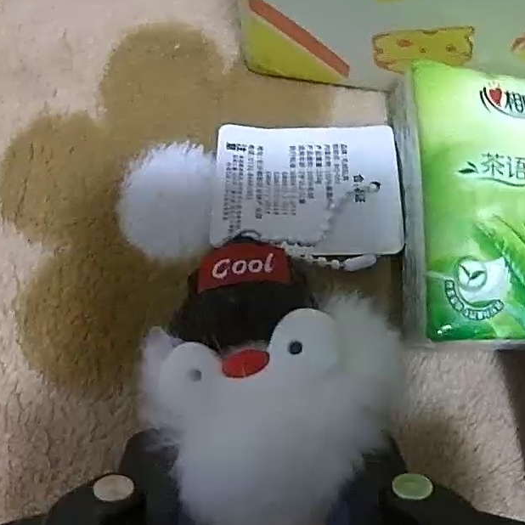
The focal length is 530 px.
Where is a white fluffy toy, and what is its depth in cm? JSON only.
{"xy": [270, 391], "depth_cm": 9.2}
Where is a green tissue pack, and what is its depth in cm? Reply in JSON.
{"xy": [502, 222], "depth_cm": 11.2}
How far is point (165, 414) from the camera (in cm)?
9.6
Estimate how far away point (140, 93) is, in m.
0.153
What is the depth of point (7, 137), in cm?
14.8
